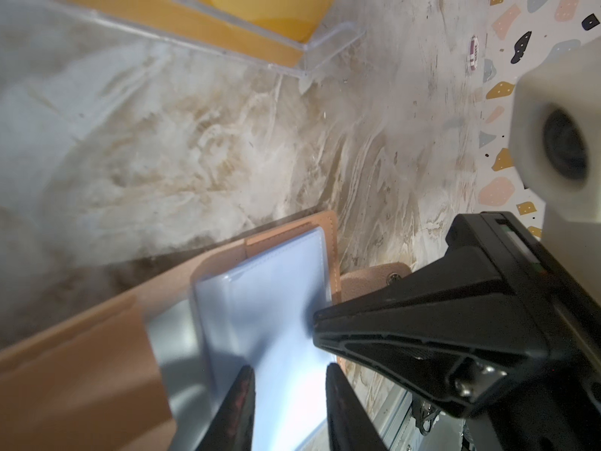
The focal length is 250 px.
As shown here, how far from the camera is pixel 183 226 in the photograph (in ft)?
0.272

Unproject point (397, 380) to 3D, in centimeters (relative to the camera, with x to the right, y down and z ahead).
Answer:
(4.8, 7.2, 12.4)

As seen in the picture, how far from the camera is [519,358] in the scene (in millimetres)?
88

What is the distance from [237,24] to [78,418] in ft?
0.360

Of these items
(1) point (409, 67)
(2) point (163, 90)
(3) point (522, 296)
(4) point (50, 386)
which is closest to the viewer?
(4) point (50, 386)

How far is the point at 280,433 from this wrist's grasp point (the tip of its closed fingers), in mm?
39

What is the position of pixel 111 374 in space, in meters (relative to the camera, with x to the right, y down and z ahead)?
(-0.048, 0.035, 0.060)

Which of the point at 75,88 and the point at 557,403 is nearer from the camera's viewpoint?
the point at 75,88

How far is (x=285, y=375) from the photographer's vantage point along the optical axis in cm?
11.2

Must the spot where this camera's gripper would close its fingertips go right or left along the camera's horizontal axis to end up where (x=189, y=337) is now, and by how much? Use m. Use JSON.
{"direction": "left", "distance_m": 0.033}

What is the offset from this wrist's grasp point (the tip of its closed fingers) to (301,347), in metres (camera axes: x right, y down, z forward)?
(0.005, -0.001, 0.027)

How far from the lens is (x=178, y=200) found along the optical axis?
0.267 feet

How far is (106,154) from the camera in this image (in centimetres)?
6.6

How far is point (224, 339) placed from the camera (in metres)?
0.089

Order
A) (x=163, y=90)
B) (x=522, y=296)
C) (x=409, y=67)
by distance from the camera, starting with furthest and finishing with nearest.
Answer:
(x=409, y=67), (x=522, y=296), (x=163, y=90)

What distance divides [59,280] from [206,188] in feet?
0.151

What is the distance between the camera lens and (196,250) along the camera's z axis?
0.284ft

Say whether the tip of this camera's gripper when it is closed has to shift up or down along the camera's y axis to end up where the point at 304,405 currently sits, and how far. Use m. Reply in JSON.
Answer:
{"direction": "down", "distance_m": 0.028}

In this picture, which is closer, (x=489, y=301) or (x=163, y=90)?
(x=163, y=90)

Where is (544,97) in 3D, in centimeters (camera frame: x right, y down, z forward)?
(6.1, -3.0, 6.8)

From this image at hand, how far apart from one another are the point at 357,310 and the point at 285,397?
4.9 centimetres

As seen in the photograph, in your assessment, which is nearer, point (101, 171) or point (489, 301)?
point (101, 171)

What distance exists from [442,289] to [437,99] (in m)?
0.240

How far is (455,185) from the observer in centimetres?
37.1

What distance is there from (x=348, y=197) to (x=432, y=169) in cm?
17.5

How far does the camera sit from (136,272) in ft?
0.239
